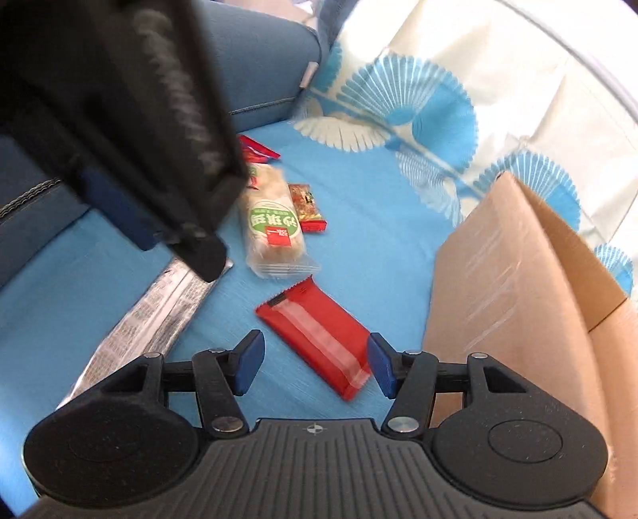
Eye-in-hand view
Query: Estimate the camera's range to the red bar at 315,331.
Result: 18.8 centimetres.
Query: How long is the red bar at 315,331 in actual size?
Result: Approximately 8.1 centimetres.
